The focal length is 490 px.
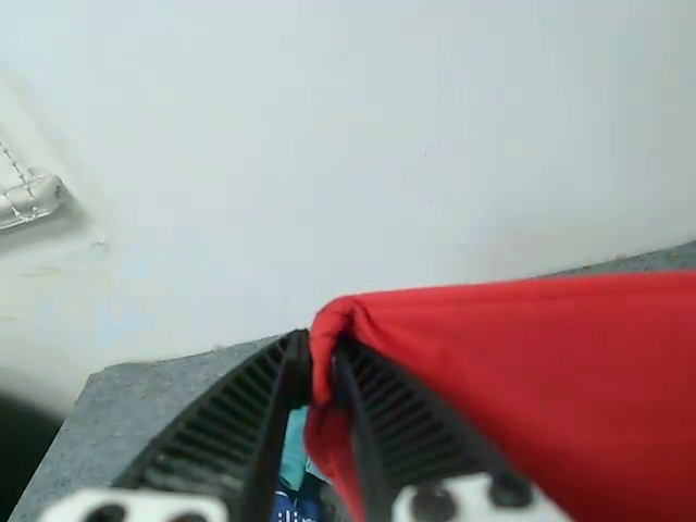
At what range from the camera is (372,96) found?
0.480m

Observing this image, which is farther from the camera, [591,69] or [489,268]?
[489,268]

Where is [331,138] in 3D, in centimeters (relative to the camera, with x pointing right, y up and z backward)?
(-1.7, 12.7, -50.3)

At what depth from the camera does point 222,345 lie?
2.153 ft

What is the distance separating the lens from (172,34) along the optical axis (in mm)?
454

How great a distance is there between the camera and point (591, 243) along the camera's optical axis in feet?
1.847

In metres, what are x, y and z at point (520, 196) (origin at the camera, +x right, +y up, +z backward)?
(0.187, 0.072, -0.535)

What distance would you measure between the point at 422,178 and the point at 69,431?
0.514 meters

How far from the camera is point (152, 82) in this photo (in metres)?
0.477

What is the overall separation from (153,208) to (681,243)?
1.948ft

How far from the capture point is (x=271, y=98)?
48.3cm

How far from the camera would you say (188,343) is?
2.154ft

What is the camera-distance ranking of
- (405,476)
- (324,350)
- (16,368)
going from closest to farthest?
(405,476) < (324,350) < (16,368)

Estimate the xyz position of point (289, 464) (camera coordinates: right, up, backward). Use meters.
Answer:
(-0.048, -0.167, -0.407)

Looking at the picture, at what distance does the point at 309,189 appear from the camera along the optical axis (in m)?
0.534

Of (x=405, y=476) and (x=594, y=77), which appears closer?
(x=405, y=476)

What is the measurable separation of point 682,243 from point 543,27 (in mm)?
297

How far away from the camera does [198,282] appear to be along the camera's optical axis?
0.603 m

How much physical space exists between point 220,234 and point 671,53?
0.489 metres

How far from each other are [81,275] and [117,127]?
20.5 centimetres

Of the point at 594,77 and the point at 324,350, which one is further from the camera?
the point at 594,77

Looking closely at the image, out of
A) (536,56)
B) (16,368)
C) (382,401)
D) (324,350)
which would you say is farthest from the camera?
(16,368)

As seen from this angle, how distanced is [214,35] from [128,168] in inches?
6.68
